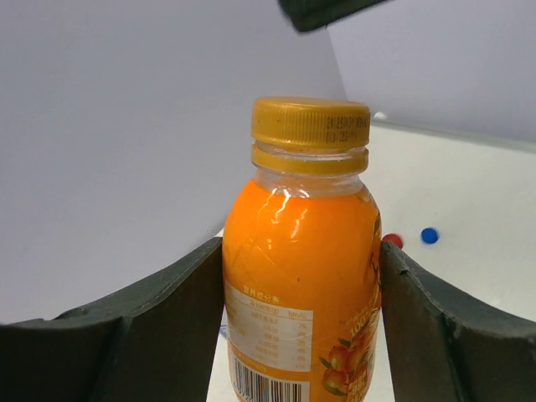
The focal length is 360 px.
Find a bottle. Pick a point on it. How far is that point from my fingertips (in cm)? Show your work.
Where the fingertips would meet: pixel (303, 246), depth ≈ 14.9 cm
Bottle: pixel (301, 226), depth ≈ 11.2 cm
Forward = object depth - fingertip depth = 11.2 - 14.9 = -3.7 cm
Right of the fingertips ≈ 0.1 cm
Down from the fingertips ≈ -1.0 cm
Straight-line distance = sqrt(forward^2 + right^2 + down^2) = sqrt((-3.7)^2 + 0.1^2 + (-1.0)^2) = 3.8 cm
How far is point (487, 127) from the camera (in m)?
0.839
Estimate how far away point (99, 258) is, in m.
0.663
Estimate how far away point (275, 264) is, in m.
0.111
